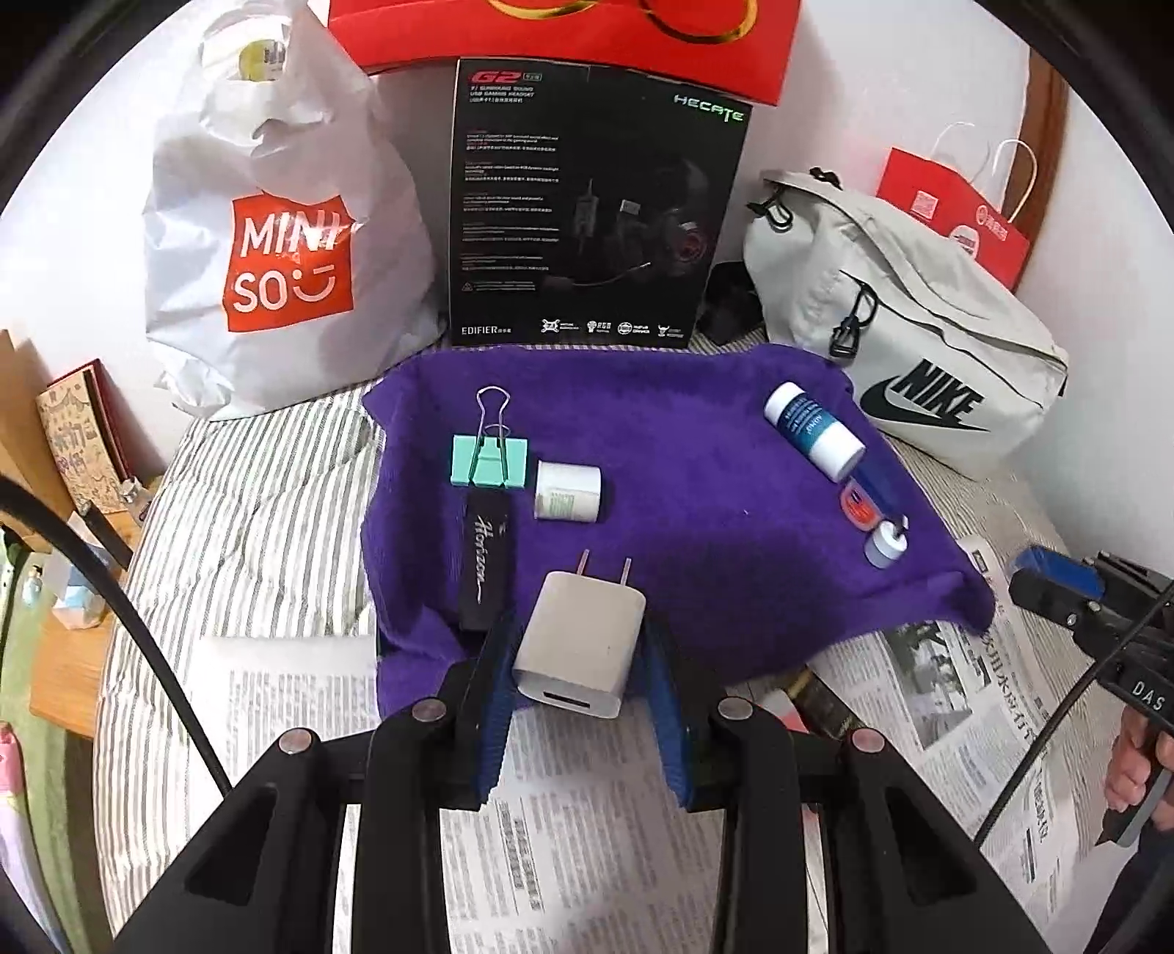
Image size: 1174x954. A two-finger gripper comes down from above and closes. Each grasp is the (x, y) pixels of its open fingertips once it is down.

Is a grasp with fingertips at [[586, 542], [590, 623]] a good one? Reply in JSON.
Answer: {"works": false, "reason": "misses"}

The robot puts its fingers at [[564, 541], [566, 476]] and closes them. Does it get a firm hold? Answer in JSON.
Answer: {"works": true}

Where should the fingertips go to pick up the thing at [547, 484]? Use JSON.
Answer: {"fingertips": [[520, 492], [613, 509]]}

